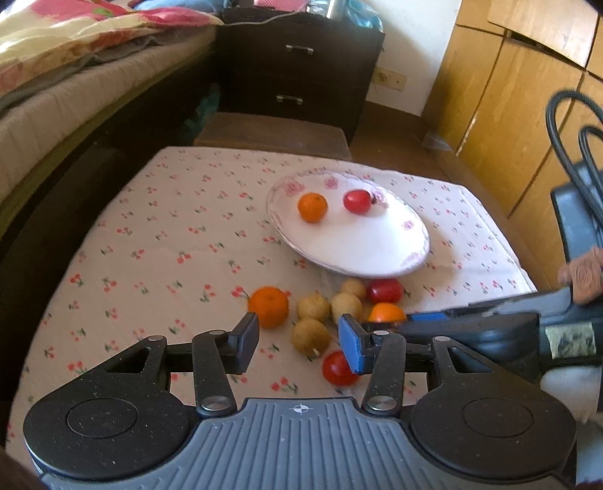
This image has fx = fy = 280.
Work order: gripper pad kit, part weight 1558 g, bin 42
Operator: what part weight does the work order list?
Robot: The listed part weight is 1558 g.
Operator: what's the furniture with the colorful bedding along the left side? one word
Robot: Bed
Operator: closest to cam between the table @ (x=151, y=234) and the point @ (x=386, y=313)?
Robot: the point @ (x=386, y=313)
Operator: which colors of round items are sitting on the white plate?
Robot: One orange item and one red item are on the plate.
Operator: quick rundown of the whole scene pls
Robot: A black gripper is over a table with a white cloth patterned with small red prints, in what looks like a bedroom. Orange, red and brown round items are spread on the cloth, and a white plate sits farther back. A bed is on the left, dark drawers are at the back and wooden cabinet doors are on the right.
